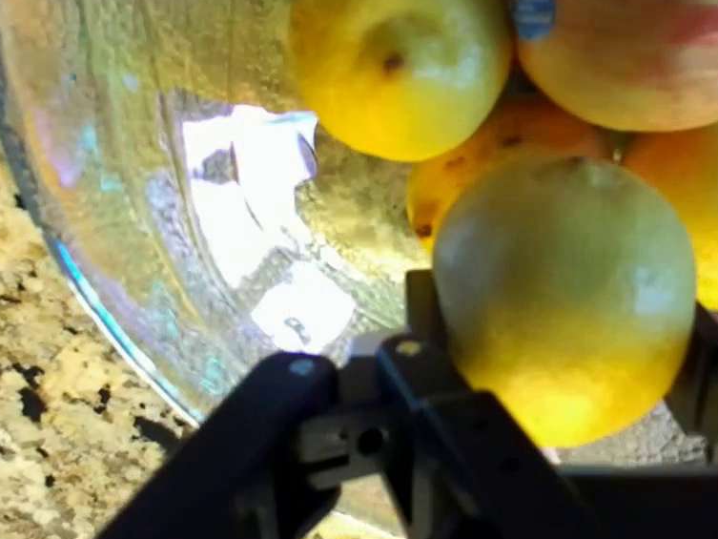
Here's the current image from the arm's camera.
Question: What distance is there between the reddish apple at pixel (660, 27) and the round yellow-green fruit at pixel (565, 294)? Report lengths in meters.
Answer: ~0.067 m

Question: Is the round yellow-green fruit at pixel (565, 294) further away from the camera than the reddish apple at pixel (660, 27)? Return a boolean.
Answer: false

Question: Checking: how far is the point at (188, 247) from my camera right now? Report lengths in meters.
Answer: ~0.213 m

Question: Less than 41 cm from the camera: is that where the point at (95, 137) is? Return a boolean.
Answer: true

